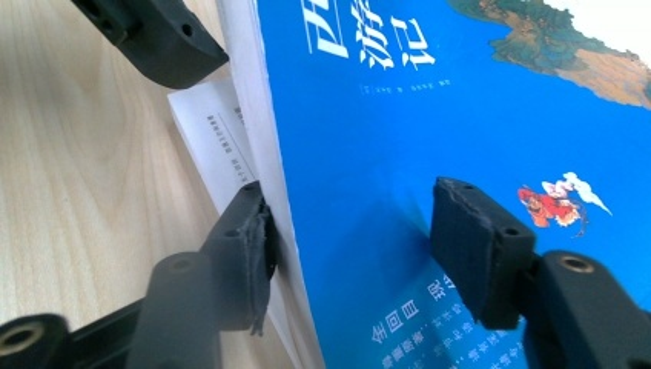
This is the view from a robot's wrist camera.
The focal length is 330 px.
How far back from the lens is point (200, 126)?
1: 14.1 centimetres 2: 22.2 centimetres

1: 14.1 centimetres

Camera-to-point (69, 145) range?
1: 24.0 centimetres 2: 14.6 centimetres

2: 14.6 centimetres

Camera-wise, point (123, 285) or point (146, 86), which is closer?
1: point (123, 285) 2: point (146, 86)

1: point (123, 285)

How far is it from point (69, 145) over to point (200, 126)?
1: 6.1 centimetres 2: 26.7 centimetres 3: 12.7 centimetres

1: 6.1 centimetres

